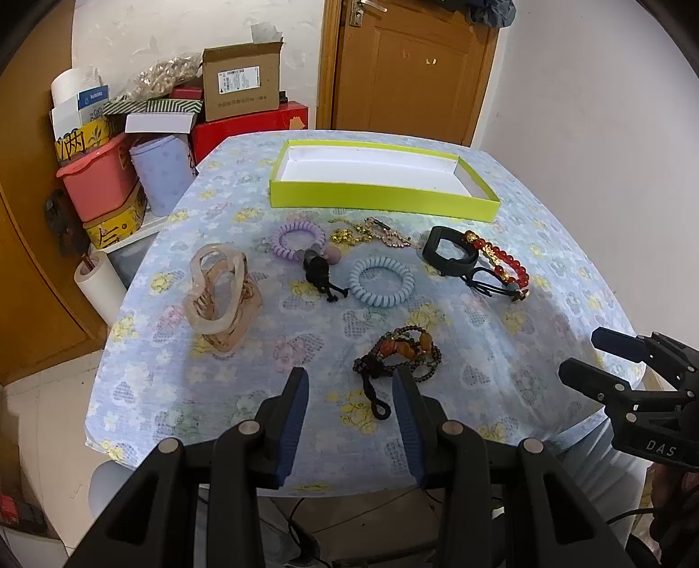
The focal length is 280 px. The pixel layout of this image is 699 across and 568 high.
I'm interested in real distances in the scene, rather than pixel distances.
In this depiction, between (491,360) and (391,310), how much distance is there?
0.088 meters

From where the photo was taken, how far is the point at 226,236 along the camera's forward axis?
25.5 centimetres

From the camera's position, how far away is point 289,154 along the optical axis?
383 mm

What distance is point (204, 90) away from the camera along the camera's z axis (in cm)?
60.0

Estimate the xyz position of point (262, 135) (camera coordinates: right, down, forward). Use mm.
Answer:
(-177, -307, 490)

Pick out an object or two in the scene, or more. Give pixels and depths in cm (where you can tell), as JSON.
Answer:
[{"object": "blue coil tie", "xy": [380, 281]}, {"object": "black tie", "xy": [321, 275]}, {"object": "lime-green tray", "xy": [384, 199], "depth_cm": 29.5}, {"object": "table", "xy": [511, 390], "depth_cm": 16.6}, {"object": "purple coil tie", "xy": [297, 239]}, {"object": "brown bead bracelet", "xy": [401, 354]}]

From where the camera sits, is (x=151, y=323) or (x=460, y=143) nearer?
(x=151, y=323)

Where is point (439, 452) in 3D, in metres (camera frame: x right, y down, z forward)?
(0.026, 0.048, 0.066)

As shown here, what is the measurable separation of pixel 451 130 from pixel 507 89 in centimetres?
45.0

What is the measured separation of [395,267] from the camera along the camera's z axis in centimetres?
23.5

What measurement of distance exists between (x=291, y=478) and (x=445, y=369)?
123 mm

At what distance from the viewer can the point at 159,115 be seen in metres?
0.520

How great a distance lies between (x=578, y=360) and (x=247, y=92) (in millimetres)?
969

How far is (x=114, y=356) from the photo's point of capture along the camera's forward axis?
0.497 ft

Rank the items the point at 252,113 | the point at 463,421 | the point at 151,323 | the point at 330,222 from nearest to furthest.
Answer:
the point at 463,421
the point at 151,323
the point at 330,222
the point at 252,113

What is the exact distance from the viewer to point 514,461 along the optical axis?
0.059m

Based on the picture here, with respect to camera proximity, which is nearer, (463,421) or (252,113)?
(463,421)

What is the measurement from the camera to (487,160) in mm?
525
